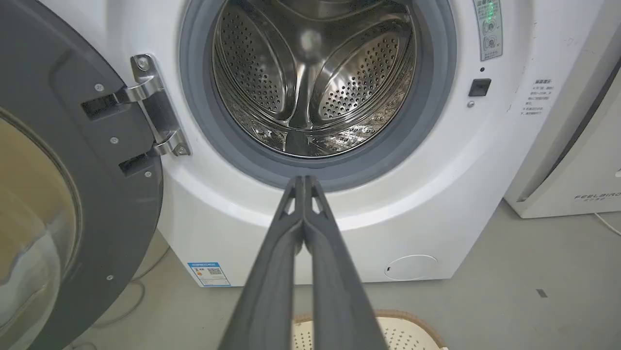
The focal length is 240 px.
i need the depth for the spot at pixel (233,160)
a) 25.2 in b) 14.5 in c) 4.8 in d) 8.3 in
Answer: b)
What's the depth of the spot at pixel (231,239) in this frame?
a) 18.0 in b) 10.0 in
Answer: a)
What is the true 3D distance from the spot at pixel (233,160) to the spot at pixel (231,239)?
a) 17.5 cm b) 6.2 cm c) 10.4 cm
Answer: a)
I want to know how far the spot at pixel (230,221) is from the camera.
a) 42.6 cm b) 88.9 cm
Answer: a)
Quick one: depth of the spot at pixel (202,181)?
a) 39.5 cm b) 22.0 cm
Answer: a)
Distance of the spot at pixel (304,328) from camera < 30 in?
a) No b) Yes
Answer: b)
